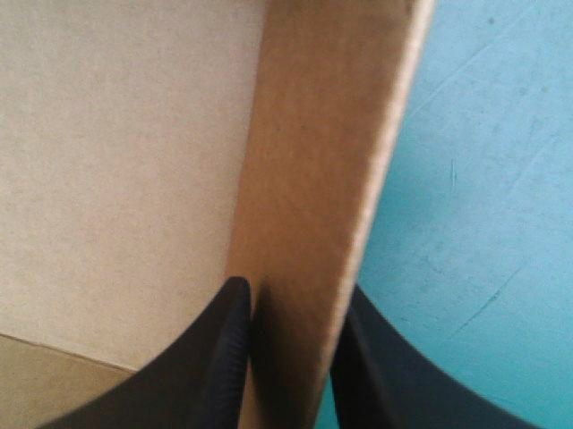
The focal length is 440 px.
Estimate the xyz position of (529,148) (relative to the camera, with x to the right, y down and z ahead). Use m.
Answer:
(0.090, -0.017, 0.165)

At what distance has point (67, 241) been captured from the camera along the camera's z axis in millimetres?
198

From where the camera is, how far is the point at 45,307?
8.09 inches

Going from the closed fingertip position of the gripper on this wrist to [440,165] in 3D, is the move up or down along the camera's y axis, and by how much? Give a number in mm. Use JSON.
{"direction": "up", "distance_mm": 43}

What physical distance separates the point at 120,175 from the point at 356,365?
0.137m

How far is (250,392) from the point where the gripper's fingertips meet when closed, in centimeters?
2.9

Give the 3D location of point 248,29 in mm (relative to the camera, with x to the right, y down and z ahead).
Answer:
(-14, -62, 166)

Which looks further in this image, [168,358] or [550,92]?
[550,92]

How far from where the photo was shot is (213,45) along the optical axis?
0.555 ft

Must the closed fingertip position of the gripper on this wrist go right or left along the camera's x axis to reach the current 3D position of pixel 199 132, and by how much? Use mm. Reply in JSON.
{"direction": "left", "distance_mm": 36}

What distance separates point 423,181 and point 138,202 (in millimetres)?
118

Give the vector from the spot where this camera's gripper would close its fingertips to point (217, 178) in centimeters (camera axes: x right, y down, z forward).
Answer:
(-2.9, -3.9, 5.9)

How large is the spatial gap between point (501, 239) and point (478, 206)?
1.7 centimetres

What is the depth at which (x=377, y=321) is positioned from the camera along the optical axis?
0.095 meters

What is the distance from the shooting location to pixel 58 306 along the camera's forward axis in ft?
0.671

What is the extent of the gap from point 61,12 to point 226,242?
0.112 metres

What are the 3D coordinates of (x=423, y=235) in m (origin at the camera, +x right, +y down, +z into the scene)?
(0.056, 0.017, 0.179)

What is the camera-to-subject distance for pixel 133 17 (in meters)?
0.171

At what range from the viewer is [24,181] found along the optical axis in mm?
194

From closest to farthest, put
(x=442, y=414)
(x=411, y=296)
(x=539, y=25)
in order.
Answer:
(x=442, y=414)
(x=539, y=25)
(x=411, y=296)

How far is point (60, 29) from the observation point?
17.6 cm

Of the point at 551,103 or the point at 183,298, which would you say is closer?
the point at 551,103

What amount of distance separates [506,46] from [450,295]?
98 millimetres

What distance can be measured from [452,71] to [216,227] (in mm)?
110

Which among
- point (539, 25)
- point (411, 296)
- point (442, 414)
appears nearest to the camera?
point (442, 414)

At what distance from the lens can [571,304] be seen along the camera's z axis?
17.6 centimetres
